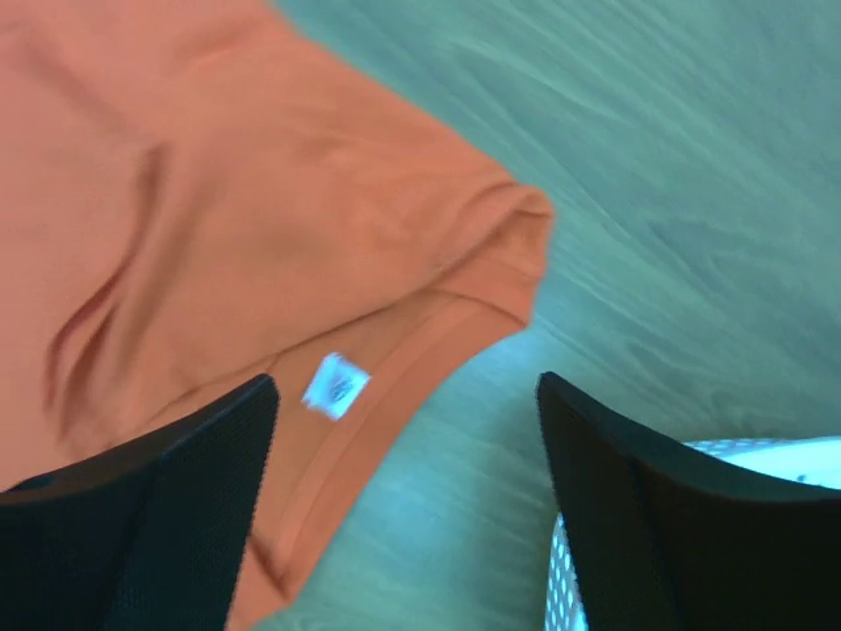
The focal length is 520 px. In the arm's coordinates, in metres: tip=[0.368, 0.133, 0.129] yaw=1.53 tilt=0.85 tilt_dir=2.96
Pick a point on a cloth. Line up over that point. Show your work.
Cloth: at (229, 209)
Going straight down, the gripper lands at: (380, 350)
Gap right in the image ≈ -0.069 m
Gap up in the image ≈ 0.066 m
Image right, in the arm's axes = (cos(yaw), sin(yaw)) = (cos(1.53), sin(1.53)) = (0.041, 0.999)
Image up, in the arm's axes = (-sin(yaw), cos(yaw)) = (-0.999, 0.041)
Move = gap right × image right + gap up × image up = -0.069 × (0.041, 0.999) + 0.066 × (-0.999, 0.041) = (-0.069, -0.066) m
Target = tip + move = (0.368, 0.133) + (-0.069, -0.066) = (0.299, 0.067) m
Length of the move = √((-0.069)² + (-0.066)²) = 0.095 m
Lined up to begin with (within 0.02 m)? 0.095 ≥ 0.02, so no
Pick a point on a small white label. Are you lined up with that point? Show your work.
Small white label: at (337, 384)
Going straight down, the gripper lands at: (380, 350)
Gap right in the image ≈ -0.021 m
Gap up in the image ≈ -0.016 m
Image right, in the arm's axes = (cos(yaw), sin(yaw)) = (cos(1.53), sin(1.53)) = (0.041, 0.999)
Image up, in the arm's axes = (-sin(yaw), cos(yaw)) = (-0.999, 0.041)
Move = gap right × image right + gap up × image up = -0.021 × (0.041, 0.999) + (-0.016) × (-0.999, 0.041) = (0.015, -0.022) m
Target = tip + move = (0.368, 0.133) + (0.015, -0.022) = (0.383, 0.111) m
Length of the move = √(0.015² + (-0.022)²) = 0.027 m
Lined up (within 0.02 m)? 0.027 ≥ 0.02, so no
